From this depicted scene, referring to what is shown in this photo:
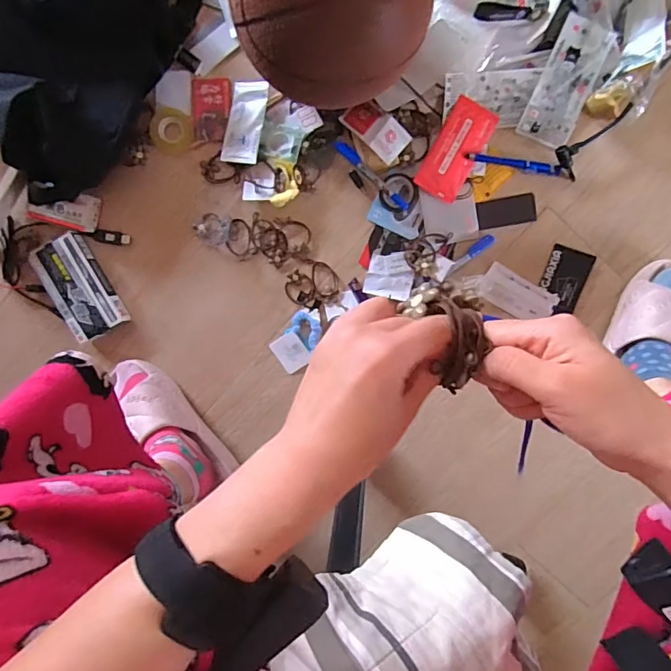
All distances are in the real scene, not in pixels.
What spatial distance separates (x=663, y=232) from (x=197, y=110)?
69.4 centimetres

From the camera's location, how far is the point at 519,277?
0.708 meters

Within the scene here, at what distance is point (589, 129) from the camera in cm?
69.5

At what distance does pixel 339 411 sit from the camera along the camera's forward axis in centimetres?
24.3

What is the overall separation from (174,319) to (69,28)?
384mm

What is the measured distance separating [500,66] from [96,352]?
2.352 ft

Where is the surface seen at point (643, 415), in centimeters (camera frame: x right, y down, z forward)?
(14.9, 3.9, 23.3)

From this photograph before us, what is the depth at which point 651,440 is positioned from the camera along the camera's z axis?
0.234 m

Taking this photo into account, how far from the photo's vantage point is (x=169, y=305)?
0.716 m

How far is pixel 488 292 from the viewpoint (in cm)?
70.2

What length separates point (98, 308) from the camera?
69.2cm

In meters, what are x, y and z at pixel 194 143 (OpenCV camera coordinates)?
(-0.201, -0.273, 0.685)

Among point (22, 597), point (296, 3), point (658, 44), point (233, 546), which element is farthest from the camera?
point (658, 44)

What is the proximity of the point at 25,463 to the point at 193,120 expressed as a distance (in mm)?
504

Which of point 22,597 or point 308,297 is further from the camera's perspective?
point 308,297

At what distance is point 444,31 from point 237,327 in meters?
0.496

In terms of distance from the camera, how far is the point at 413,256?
27.60 inches

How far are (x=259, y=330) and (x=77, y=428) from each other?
1.025 feet

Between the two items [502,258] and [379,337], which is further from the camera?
[502,258]

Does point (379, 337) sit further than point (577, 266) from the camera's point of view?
No

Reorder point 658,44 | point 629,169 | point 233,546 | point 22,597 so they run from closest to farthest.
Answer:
point 233,546
point 22,597
point 658,44
point 629,169

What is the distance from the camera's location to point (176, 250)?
2.324ft

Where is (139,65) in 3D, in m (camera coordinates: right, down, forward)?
(-0.266, -0.366, 0.651)
